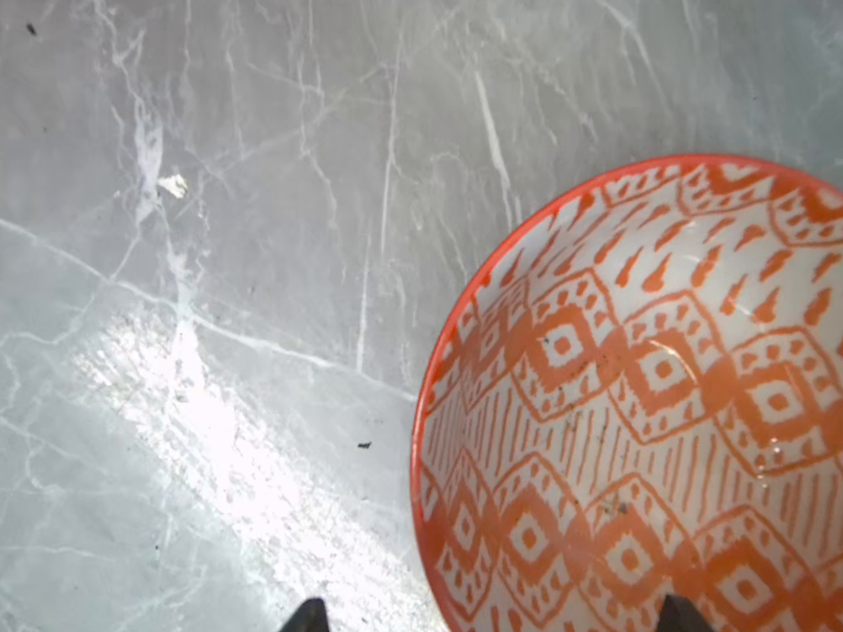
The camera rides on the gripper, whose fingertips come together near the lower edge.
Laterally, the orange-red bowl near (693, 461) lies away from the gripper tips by six centimetres to the right.
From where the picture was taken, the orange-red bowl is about sixteen centimetres away.
